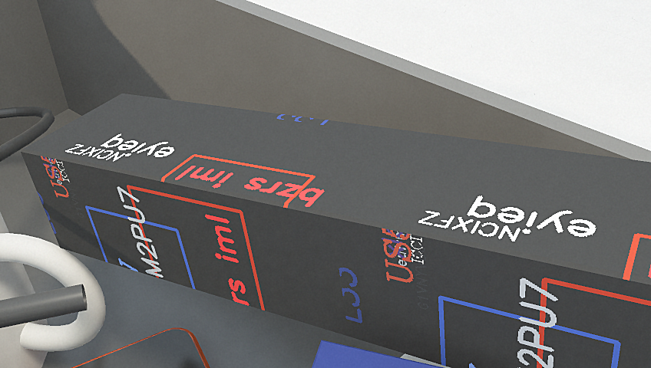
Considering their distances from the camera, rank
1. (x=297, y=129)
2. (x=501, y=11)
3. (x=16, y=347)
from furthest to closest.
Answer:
1. (x=501, y=11)
2. (x=16, y=347)
3. (x=297, y=129)

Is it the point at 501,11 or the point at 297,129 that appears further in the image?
the point at 501,11

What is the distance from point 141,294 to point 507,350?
0.667 feet

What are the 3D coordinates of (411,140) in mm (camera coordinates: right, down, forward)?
(24, -12, 180)

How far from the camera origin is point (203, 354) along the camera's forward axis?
0.898ft

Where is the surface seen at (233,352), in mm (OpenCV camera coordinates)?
(-40, 73, 283)

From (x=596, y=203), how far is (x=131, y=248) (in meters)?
0.14

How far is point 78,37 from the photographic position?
0.36m

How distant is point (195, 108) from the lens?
8.63 inches

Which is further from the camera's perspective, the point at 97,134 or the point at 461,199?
the point at 97,134

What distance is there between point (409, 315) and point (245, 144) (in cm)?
7.0

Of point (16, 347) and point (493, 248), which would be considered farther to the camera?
point (16, 347)

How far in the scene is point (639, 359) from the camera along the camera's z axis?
0.13 meters

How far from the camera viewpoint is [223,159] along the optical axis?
18.5 centimetres

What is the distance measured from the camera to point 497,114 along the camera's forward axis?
0.22 m

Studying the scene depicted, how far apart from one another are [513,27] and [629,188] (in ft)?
1.30

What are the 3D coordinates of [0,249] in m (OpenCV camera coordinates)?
(-0.110, 0.022, 0.221)

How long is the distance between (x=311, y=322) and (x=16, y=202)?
239 millimetres

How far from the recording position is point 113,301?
30.2cm

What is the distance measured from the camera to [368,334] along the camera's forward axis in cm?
16.9

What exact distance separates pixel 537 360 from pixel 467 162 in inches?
2.01

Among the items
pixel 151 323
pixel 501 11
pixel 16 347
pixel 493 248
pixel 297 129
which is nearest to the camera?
pixel 493 248

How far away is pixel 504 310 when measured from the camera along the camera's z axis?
14.2cm
